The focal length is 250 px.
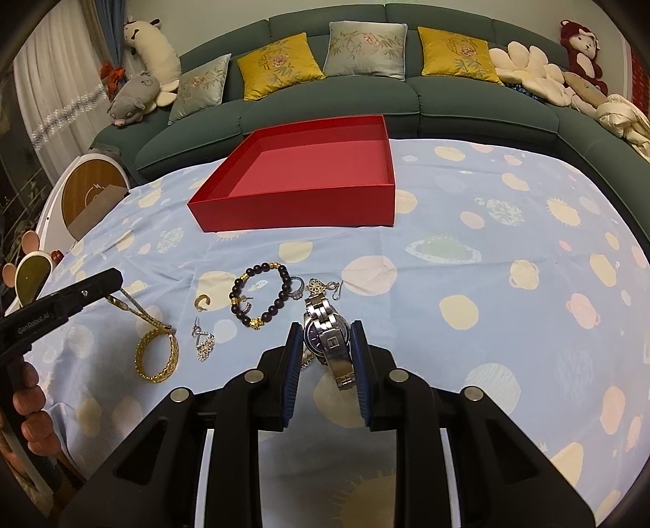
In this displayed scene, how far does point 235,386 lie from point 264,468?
111mm

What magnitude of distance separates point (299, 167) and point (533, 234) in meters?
0.34

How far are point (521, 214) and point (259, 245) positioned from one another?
313 millimetres

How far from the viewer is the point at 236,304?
0.21m

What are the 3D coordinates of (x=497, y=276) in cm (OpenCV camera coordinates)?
(15.6, 1.2, 18.8)

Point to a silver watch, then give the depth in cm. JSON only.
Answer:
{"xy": [329, 341], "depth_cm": 11.2}

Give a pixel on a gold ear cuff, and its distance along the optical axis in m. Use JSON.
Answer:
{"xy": [201, 301], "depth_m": 0.226}

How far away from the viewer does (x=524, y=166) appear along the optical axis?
0.973 ft

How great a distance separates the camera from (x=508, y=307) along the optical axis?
167 millimetres

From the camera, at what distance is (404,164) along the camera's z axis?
1.090 ft

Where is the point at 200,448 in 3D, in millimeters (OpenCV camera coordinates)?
(-39, 58, 55)

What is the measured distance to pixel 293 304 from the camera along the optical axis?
0.21 m

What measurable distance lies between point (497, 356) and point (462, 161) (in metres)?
0.30

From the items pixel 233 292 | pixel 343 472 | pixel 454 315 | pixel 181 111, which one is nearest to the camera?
pixel 343 472

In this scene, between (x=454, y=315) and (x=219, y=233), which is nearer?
(x=454, y=315)

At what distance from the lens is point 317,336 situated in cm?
11.5

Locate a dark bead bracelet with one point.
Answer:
[262, 298]

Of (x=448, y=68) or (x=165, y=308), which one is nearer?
(x=165, y=308)

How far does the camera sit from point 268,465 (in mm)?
123

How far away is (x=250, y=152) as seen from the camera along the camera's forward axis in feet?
1.33
